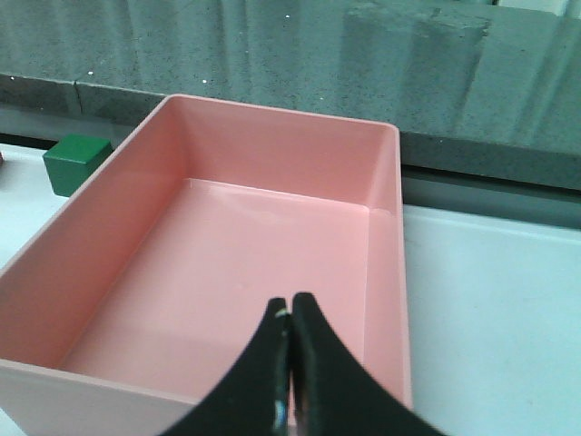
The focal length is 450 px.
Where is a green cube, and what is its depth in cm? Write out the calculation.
Position in the image: (71, 161)
Edges: (51, 180), (94, 137)
Size in the image = √((94 - 51)² + (180 - 137)²) = 61 px
Real size ≈ 6.3 cm
Distance from the camera = focal length × real size / size in the image = 450 × 6.3 / 61 = 46.5 cm
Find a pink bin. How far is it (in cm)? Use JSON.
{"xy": [229, 206], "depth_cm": 48.2}
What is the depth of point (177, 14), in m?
0.723
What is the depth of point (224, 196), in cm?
49.6
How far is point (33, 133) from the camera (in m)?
0.547
